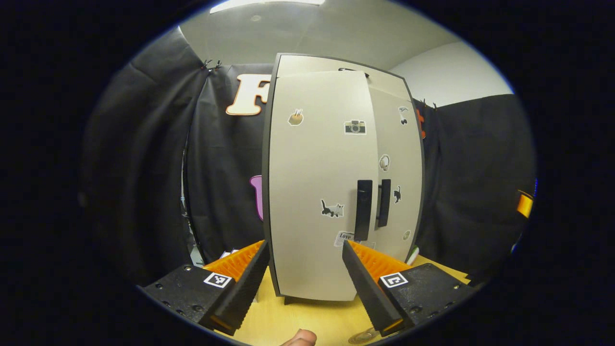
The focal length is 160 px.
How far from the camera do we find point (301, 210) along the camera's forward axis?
0.334 metres

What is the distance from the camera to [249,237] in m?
0.664

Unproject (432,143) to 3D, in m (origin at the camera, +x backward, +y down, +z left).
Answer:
(-0.854, -0.277, -0.958)

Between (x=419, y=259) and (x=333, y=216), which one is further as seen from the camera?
(x=419, y=259)

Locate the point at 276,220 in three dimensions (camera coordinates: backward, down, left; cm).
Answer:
(-33.8, 12.0, 6.9)

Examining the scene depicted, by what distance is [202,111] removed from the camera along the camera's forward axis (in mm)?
591

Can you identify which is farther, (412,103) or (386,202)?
(412,103)

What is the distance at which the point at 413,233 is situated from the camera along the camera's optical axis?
40.5cm

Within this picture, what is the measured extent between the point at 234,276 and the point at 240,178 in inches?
25.33

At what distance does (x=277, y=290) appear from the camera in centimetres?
35.2

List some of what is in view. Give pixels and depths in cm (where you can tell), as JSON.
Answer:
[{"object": "wooden table", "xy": [307, 317]}, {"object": "pale cabinet", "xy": [288, 64], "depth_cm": 36.9}, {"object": "round greyish disc", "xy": [362, 336]}]

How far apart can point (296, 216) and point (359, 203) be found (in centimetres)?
14.1

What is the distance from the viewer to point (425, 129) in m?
0.843

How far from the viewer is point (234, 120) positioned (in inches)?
25.34

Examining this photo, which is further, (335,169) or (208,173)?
(208,173)

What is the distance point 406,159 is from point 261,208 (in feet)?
2.061

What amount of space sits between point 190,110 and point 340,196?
0.799 meters

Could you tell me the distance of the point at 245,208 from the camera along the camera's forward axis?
0.666 m
